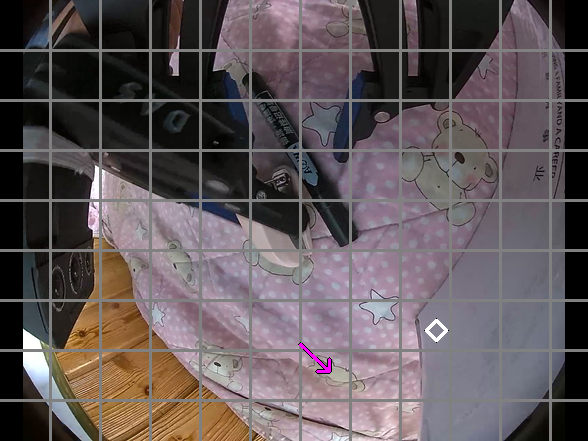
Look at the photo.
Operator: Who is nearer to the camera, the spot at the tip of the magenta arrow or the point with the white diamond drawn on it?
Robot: the point with the white diamond drawn on it
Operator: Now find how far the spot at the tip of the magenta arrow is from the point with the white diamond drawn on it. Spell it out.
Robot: ten centimetres
